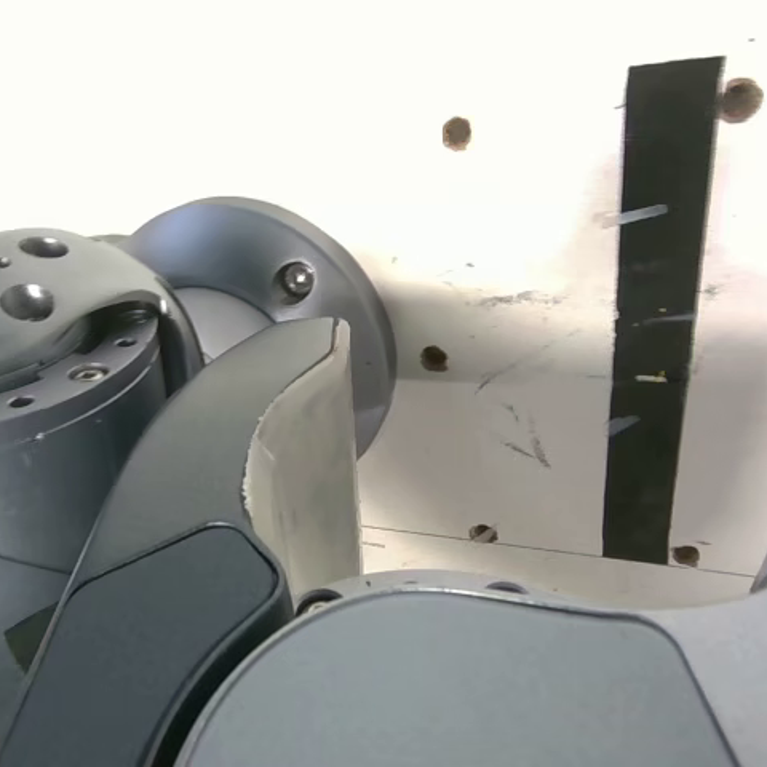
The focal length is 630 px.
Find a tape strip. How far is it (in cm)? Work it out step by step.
Location: (660, 304)
Edges: (616, 302), (695, 311)
Apparent span = sqrt((695 - 616)^2 + (311 - 302)^2) = 80 px
True span: about 2.0 cm
Distance = focal length * true span / apparent span = 630 * 2.0 / 80 = 15.8 cm
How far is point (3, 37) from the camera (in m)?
0.196
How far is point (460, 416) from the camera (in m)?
0.207
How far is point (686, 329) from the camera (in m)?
0.170
